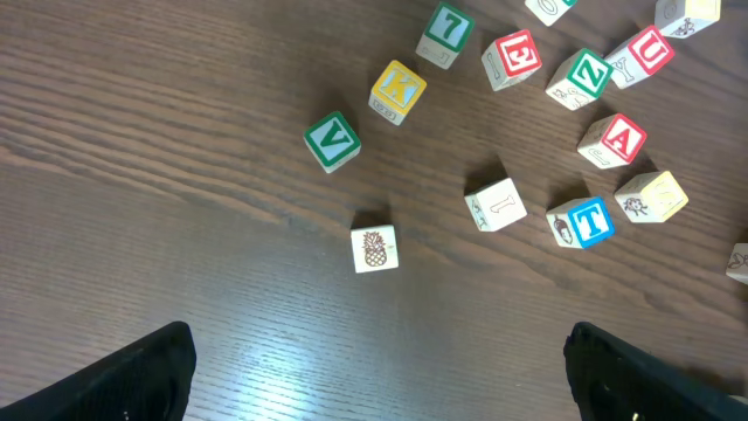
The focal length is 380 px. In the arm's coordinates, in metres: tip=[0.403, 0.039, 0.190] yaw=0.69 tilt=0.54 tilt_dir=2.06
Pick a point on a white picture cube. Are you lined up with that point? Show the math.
White picture cube: at (684, 16)
Where the gripper would land: (343, 272)
Gap right in the image ~ 0.263 m
Gap up in the image ~ 0.204 m
Image right, in the arm's axes = (cos(yaw), sin(yaw)) = (cos(0.69), sin(0.69)) = (0.771, 0.637)
Image up, in the arm's axes = (-sin(yaw), cos(yaw)) = (-0.637, 0.771)
Move = gap right * image right + gap up * image up = 0.263 * (0.771, 0.637) + 0.204 * (-0.637, 0.771) = (0.073, 0.325) m
Goal = tip + move = (0.403, 0.039) + (0.073, 0.325) = (0.476, 0.364) m
Length of the move = sqrt(0.073**2 + 0.325**2) = 0.333 m
Lined up (within 0.02 m)? 0.333 >= 0.02, so no
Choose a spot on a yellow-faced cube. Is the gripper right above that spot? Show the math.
Yellow-faced cube: at (399, 88)
Where the gripper would land: (343, 272)
Gap right in the image ~ 0.036 m
Gap up in the image ~ 0.133 m
Image right, in the arm's axes = (cos(yaw), sin(yaw)) = (cos(0.69), sin(0.69)) = (0.771, 0.637)
Image up, in the arm's axes = (-sin(yaw), cos(yaw)) = (-0.637, 0.771)
Move = gap right * image right + gap up * image up = 0.036 * (0.771, 0.637) + 0.133 * (-0.637, 0.771) = (-0.057, 0.125) m
Goal = tip + move = (0.403, 0.039) + (-0.057, 0.125) = (0.346, 0.164) m
Length of the move = sqrt((-0.057)**2 + 0.125**2) = 0.137 m
Lined up (within 0.02 m)? 0.137 >= 0.02, so no
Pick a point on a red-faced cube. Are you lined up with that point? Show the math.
Red-faced cube: at (512, 62)
Where the gripper would land: (343, 272)
Gap right in the image ~ 0.119 m
Gap up in the image ~ 0.157 m
Image right, in the arm's axes = (cos(yaw), sin(yaw)) = (cos(0.69), sin(0.69)) = (0.771, 0.637)
Image up, in the arm's axes = (-sin(yaw), cos(yaw)) = (-0.637, 0.771)
Move = gap right * image right + gap up * image up = 0.119 * (0.771, 0.637) + 0.157 * (-0.637, 0.771) = (-0.008, 0.197) m
Goal = tip + move = (0.403, 0.039) + (-0.008, 0.197) = (0.395, 0.236) m
Length of the move = sqrt((-0.008)**2 + 0.197**2) = 0.197 m
Lined up (within 0.02 m)? 0.197 >= 0.02, so no
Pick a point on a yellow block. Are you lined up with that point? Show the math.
Yellow block: at (663, 194)
Where the gripper would land: (343, 272)
Gap right in the image ~ 0.241 m
Gap up in the image ~ 0.063 m
Image right, in the arm's axes = (cos(yaw), sin(yaw)) = (cos(0.69), sin(0.69)) = (0.771, 0.637)
Image up, in the arm's axes = (-sin(yaw), cos(yaw)) = (-0.637, 0.771)
Move = gap right * image right + gap up * image up = 0.241 * (0.771, 0.637) + 0.063 * (-0.637, 0.771) = (0.146, 0.202) m
Goal = tip + move = (0.403, 0.039) + (0.146, 0.202) = (0.549, 0.241) m
Length of the move = sqrt(0.146**2 + 0.202**2) = 0.249 m
Lined up (within 0.02 m)? 0.249 >= 0.02, so no
